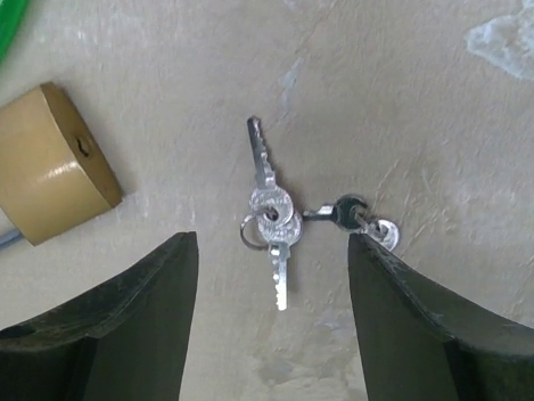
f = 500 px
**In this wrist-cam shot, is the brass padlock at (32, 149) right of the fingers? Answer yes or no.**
No

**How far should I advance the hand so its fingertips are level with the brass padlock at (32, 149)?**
5 centimeters

